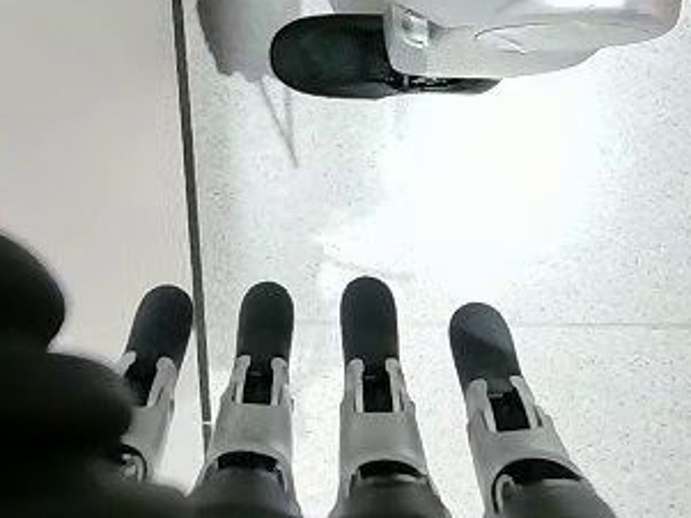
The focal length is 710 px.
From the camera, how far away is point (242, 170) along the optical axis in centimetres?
63.8

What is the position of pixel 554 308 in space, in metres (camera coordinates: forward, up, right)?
(0.661, -0.040, 0.180)

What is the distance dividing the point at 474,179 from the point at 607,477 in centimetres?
28.8

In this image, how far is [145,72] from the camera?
0.46 metres

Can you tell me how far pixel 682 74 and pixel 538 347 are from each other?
26.0 centimetres

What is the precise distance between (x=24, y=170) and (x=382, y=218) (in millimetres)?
383

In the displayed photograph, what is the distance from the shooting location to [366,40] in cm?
55.3

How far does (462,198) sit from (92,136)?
0.35 meters

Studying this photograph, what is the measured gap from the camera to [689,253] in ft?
2.12

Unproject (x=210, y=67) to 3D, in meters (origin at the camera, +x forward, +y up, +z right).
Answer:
(0.612, 0.169, -0.119)

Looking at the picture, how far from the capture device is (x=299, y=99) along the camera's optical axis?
24.39 inches

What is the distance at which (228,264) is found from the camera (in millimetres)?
663

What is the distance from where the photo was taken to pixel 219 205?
64.9 centimetres

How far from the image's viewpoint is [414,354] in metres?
0.68

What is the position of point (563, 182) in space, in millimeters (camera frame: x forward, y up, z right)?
(633, 68, 185)

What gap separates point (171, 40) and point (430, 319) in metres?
0.34

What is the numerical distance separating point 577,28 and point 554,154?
0.35 meters

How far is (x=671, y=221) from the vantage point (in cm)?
63.8
